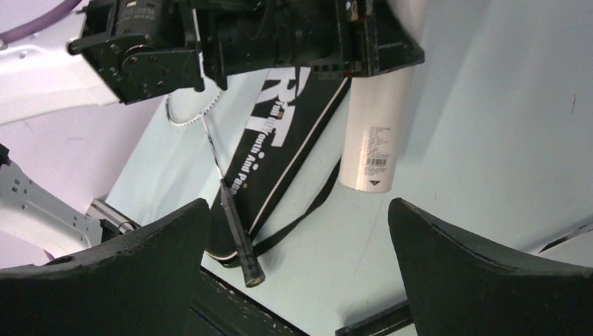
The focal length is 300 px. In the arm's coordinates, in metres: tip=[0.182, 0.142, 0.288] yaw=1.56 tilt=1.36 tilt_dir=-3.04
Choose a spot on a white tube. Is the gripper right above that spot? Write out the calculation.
White tube: pixel (380, 92)
Spot straight below the gripper: (407, 270)
Offset right in the picture ~ 0.024 m, after correcting for the viewing angle (in raw pixels, the point is left of the landing spot)
Offset up in the picture ~ 0.162 m
Picture right, in the arm's axes = (cos(yaw), sin(yaw)) = (cos(1.56), sin(1.56)) = (0.011, 1.000)
Picture up, in the arm's axes = (-sin(yaw), cos(yaw)) = (-1.000, 0.011)
Move = offset right * picture right + offset up * picture up = 0.024 * (0.011, 1.000) + 0.162 * (-1.000, 0.011) = (-0.162, 0.026) m
Goal = tip + move = (0.182, 0.142) + (-0.162, 0.026) = (0.020, 0.168) m
Length of the move = sqrt((-0.162)**2 + 0.026**2) = 0.164 m
Lined up (within 0.02 m)? 0.164 >= 0.02, so no
